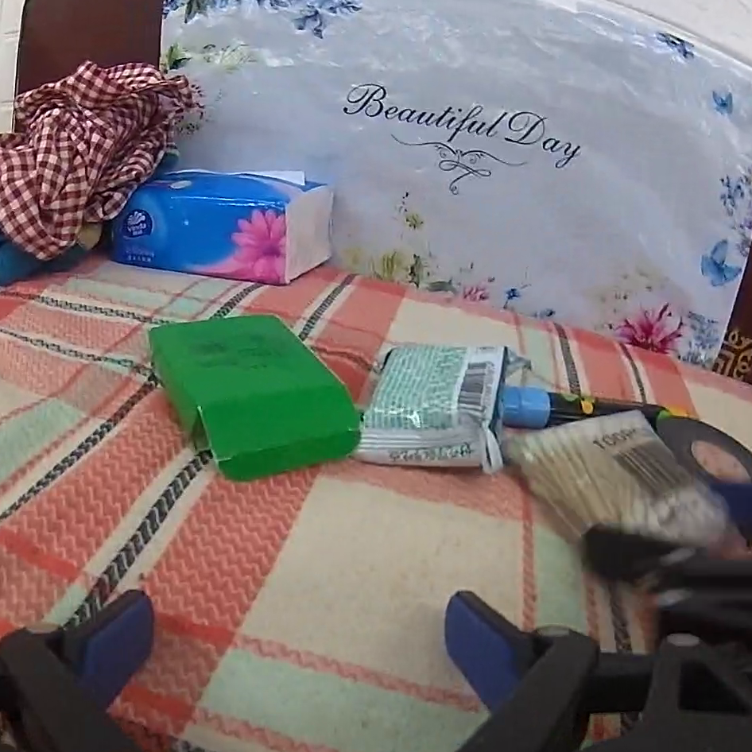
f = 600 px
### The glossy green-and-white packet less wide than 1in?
No

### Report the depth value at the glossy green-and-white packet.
About 8.3in.

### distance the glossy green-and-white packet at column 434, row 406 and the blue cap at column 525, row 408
Straight line: 2.5in.

